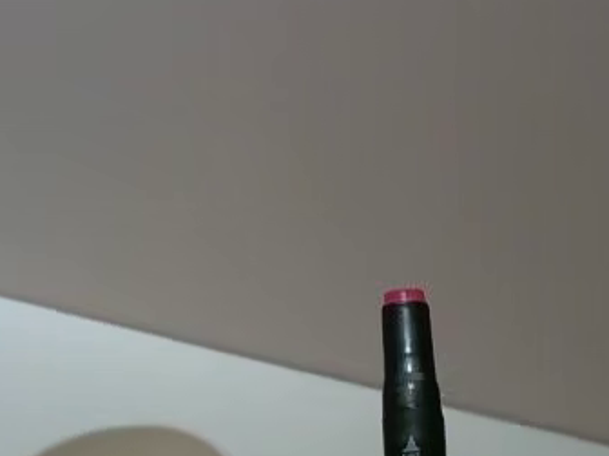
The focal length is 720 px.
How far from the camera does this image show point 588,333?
420 mm

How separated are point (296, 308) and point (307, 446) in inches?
3.98

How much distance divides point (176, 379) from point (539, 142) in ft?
0.986

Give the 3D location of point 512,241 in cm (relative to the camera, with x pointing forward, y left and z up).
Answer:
(42.1, -12.5, -0.8)

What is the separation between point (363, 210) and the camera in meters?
0.457

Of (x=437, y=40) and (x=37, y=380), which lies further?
(x=37, y=380)

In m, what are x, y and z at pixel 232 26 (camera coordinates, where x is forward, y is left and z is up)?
(0.451, 0.042, 0.122)

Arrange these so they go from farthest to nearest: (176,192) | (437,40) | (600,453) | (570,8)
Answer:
(176,192) → (600,453) → (437,40) → (570,8)

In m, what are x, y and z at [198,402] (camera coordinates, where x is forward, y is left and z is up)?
(0.495, 0.072, -0.120)

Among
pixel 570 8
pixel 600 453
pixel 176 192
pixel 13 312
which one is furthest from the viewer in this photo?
pixel 13 312

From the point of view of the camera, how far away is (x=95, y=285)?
22.97 inches

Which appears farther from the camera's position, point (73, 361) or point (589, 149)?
point (73, 361)

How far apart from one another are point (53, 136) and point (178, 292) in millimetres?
142

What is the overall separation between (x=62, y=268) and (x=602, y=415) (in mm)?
423

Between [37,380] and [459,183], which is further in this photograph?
[37,380]

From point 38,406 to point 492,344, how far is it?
0.996ft

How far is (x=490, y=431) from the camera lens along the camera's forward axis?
0.457m

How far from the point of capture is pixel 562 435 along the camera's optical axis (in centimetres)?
45.1

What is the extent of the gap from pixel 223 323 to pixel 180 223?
8.1 cm

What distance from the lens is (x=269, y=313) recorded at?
1.709 feet

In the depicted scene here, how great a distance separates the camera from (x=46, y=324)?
0.590m

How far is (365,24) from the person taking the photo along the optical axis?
41.4cm

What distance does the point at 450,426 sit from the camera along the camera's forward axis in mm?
463
